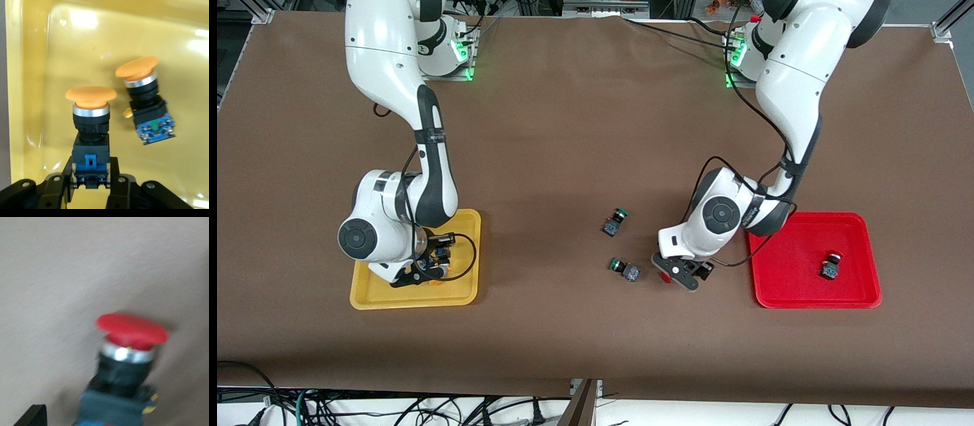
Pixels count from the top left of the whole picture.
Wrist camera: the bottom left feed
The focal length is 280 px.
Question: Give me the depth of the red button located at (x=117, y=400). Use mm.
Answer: 145

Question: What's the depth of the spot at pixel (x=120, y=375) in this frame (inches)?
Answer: 5.7

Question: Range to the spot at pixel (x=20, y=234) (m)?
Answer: 0.176

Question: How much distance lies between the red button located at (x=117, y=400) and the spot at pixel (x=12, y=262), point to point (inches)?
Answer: 4.1

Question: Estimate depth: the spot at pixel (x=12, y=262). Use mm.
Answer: 178

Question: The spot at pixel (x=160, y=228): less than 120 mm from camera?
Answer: no

